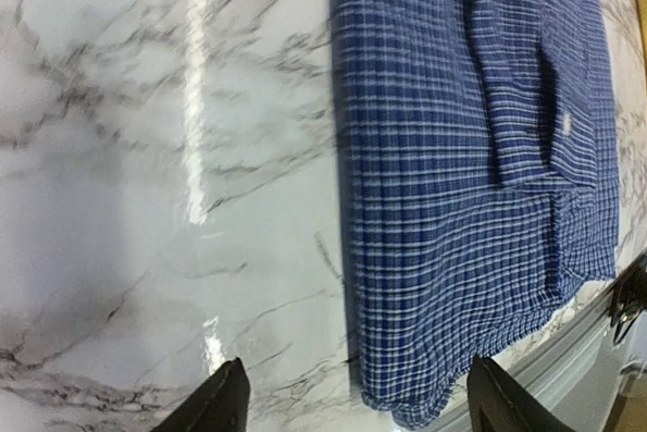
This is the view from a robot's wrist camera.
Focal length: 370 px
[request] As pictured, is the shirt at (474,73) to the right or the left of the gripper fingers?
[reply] right
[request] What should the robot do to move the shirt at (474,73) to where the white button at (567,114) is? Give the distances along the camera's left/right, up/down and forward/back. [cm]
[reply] right by 6.5, then down by 1.2, then forward by 2.2
